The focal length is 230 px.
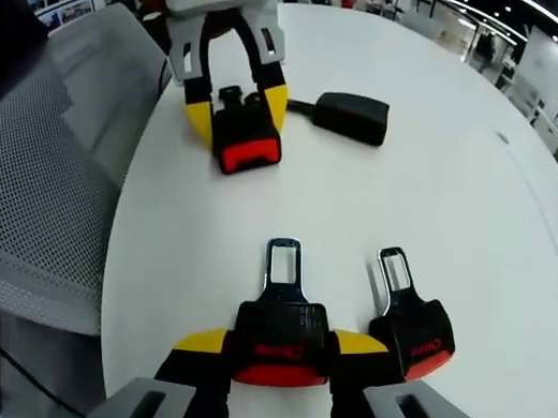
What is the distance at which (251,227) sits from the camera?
16.4cm

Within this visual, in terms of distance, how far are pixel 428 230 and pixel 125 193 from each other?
0.908 ft

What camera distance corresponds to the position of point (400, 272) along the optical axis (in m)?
0.14

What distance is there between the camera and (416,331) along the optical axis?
0.10 meters

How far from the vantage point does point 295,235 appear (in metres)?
0.16

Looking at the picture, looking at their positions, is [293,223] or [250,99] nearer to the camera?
[293,223]

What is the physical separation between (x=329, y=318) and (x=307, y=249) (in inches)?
1.99

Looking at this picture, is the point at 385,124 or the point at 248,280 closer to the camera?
the point at 248,280

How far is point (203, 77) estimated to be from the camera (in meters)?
0.16

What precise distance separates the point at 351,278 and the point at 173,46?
233 millimetres

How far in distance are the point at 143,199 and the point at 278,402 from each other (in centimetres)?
19.0

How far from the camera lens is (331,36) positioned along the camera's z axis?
1.515ft

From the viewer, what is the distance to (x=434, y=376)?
0.333 ft

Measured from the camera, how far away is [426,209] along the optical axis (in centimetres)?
17.6

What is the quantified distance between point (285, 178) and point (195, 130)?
4.66 inches

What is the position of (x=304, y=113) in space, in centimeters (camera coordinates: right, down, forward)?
(2.9, -10.9, 24.1)

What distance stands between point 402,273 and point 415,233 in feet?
0.14

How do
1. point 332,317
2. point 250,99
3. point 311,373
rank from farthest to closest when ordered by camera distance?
point 250,99 → point 332,317 → point 311,373

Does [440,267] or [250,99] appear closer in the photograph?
[440,267]

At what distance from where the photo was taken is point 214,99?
10.22 inches

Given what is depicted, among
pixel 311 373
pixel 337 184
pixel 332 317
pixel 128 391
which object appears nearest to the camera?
pixel 128 391

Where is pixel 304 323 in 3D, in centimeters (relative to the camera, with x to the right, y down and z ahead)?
(1.3, 5.7, 10.3)

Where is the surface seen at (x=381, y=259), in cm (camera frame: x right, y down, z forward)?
(7.1, 3.4, 14.3)
